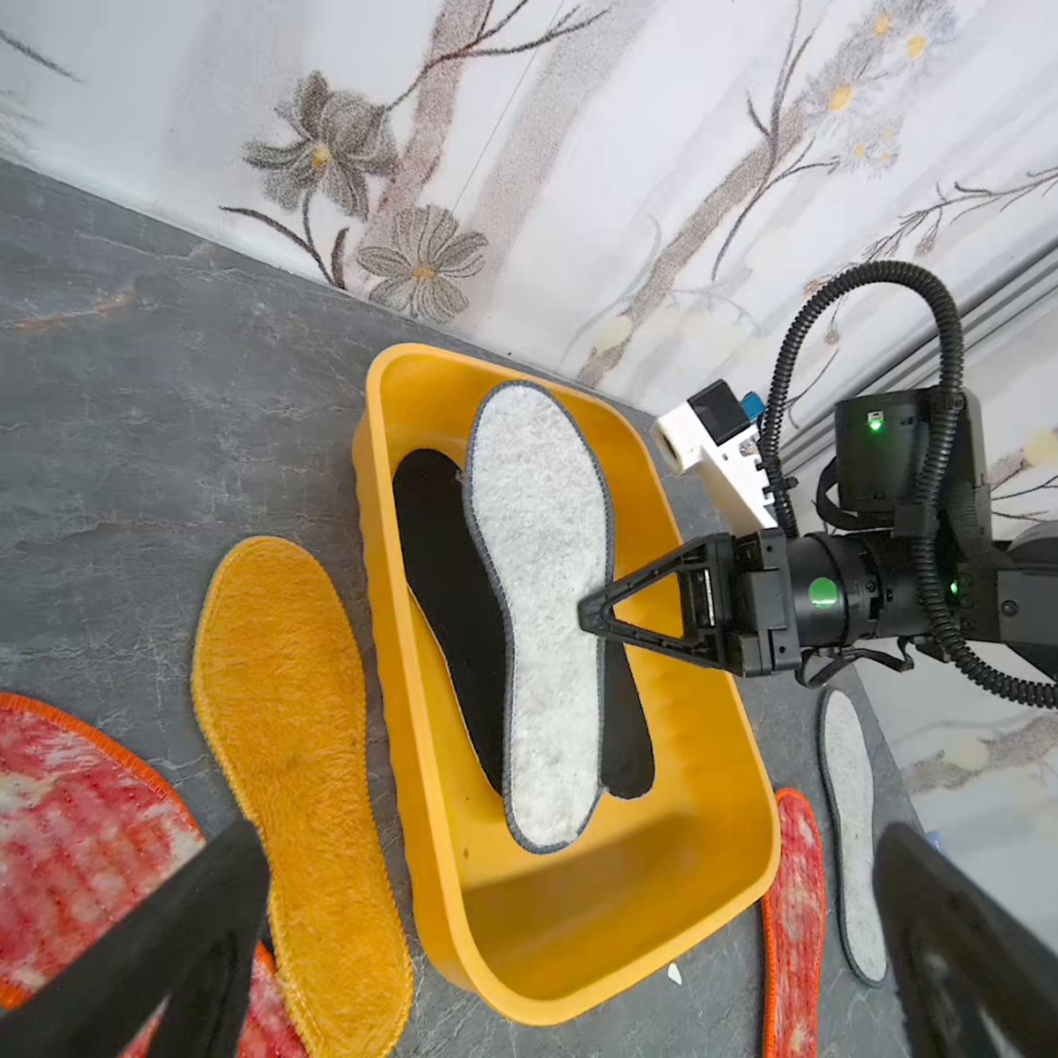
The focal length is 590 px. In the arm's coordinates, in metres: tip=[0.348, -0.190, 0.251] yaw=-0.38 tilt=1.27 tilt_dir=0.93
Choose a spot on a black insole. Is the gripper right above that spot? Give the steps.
Black insole: at (441, 556)
Going straight down, the gripper lands at: (210, 978)
Gap right in the picture ~ 0.058 m
Gap up in the picture ~ 0.210 m
Picture right, in the arm's axes = (cos(yaw), sin(yaw)) = (cos(-0.38), sin(-0.38)) = (0.929, -0.371)
Picture up, in the arm's axes = (-sin(yaw), cos(yaw)) = (0.371, 0.929)
Move = gap right * picture right + gap up * picture up = 0.058 * (0.929, -0.371) + 0.210 * (0.371, 0.929) = (0.132, 0.174) m
New position = tip + move = (0.348, -0.190) + (0.132, 0.174) = (0.480, -0.016) m
Length of the move = sqrt(0.132**2 + 0.174**2) = 0.218 m
Lined up (within 0.02 m)? 0.218 >= 0.02, so no
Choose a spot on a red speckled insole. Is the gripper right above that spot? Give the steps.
Red speckled insole: at (24, 828)
Going straight down, the gripper lands at: (210, 978)
Gap right in the picture ~ -0.078 m
Gap up in the picture ~ 0.039 m
Picture right, in the arm's axes = (cos(yaw), sin(yaw)) = (cos(-0.38), sin(-0.38)) = (0.929, -0.371)
Picture up, in the arm's axes = (-sin(yaw), cos(yaw)) = (0.371, 0.929)
Move = gap right * picture right + gap up * picture up = -0.078 * (0.929, -0.371) + 0.039 * (0.371, 0.929) = (-0.058, 0.065) m
New position = tip + move = (0.348, -0.190) + (-0.058, 0.065) = (0.290, -0.125) m
Length of the move = sqrt((-0.058)**2 + 0.065**2) = 0.087 m
Lined up (within 0.02 m)? 0.087 >= 0.02, so no
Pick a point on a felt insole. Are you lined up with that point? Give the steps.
Felt insole: at (535, 487)
Going straight down, the gripper lands at: (210, 978)
Gap right in the picture ~ 0.066 m
Gap up in the picture ~ 0.203 m
Picture right, in the arm's axes = (cos(yaw), sin(yaw)) = (cos(-0.38), sin(-0.38)) = (0.929, -0.371)
Picture up, in the arm's axes = (-sin(yaw), cos(yaw)) = (0.371, 0.929)
Move = gap right * picture right + gap up * picture up = 0.066 * (0.929, -0.371) + 0.203 * (0.371, 0.929) = (0.137, 0.164) m
New position = tip + move = (0.348, -0.190) + (0.137, 0.164) = (0.485, -0.026) m
Length of the move = sqrt(0.137**2 + 0.164**2) = 0.214 m
Lined up (within 0.02 m)? 0.214 >= 0.02, so no
